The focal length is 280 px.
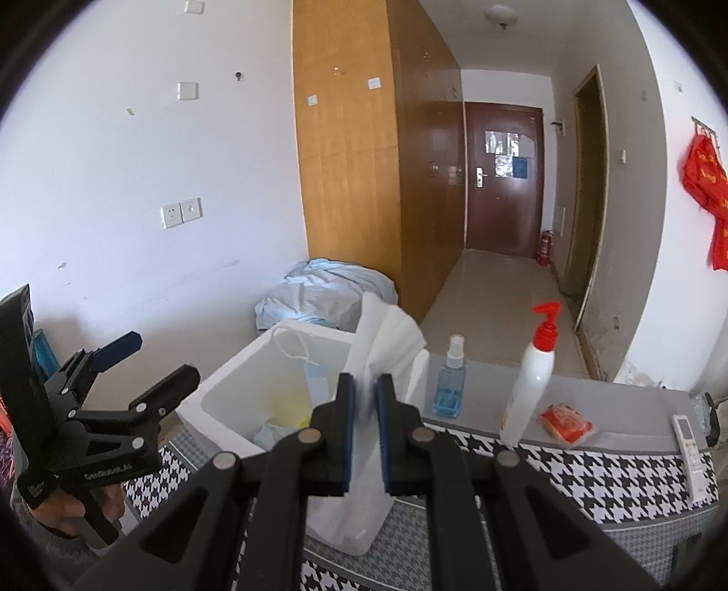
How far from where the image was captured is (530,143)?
2543mm

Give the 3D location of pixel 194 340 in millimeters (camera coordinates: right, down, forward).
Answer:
(-735, 133, 1039)

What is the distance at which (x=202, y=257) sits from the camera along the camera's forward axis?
1.018m

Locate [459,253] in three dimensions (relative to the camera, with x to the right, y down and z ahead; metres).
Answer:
(1.171, -0.687, 3.264)

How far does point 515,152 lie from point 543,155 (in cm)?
37.4

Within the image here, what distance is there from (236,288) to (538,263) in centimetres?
340.0

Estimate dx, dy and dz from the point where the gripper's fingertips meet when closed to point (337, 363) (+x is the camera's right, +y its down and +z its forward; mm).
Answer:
(-30, 21, 165)

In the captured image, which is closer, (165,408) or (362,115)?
(165,408)

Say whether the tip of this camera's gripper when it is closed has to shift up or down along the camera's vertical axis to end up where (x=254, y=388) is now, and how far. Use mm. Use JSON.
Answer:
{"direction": "down", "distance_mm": 47}

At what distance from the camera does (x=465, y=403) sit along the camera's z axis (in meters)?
0.393

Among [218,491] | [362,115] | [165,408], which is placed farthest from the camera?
[362,115]

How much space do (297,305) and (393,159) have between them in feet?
2.681

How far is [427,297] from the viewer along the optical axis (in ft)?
6.781

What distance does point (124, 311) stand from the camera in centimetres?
73.0

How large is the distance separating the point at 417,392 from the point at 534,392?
0.153 meters

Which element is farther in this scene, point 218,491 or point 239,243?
point 239,243

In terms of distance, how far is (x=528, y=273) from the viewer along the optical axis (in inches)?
108.67

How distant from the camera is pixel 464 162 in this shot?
3.006 m

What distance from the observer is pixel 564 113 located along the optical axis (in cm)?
180.6

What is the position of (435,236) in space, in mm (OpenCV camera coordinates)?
(534, -551, 2000)

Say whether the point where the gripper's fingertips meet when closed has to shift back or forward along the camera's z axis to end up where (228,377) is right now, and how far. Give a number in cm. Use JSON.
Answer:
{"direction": "forward", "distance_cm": 11.0}

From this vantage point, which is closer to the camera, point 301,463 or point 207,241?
point 301,463

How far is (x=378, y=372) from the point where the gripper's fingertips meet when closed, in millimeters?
14

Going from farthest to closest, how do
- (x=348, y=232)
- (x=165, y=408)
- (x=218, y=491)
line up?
(x=348, y=232) → (x=165, y=408) → (x=218, y=491)

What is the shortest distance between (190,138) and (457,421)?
4.140 ft

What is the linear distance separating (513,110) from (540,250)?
1.867m

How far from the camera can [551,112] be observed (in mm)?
2186
